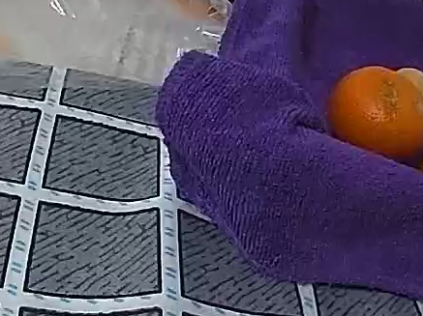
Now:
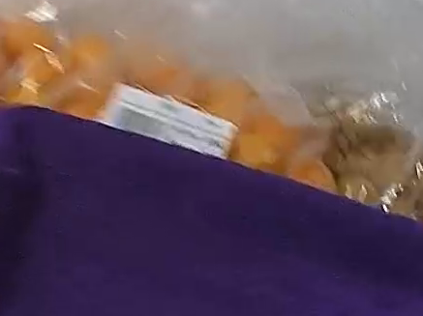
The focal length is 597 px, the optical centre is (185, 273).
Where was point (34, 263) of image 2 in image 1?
[321, 40]
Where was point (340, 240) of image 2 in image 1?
out of view
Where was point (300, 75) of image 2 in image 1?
out of view
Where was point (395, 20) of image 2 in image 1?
out of view
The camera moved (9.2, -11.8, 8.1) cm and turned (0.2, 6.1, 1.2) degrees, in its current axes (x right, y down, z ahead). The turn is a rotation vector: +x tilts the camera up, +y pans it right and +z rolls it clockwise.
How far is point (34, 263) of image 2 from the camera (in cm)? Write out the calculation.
Same point in image 1: (321, 40)
Lens distortion: too large to triangulate
Depth ~ 21.2 cm
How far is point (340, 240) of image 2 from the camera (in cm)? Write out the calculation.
Same point in image 1: out of view, so can't triangulate
Depth ~ 24.8 cm
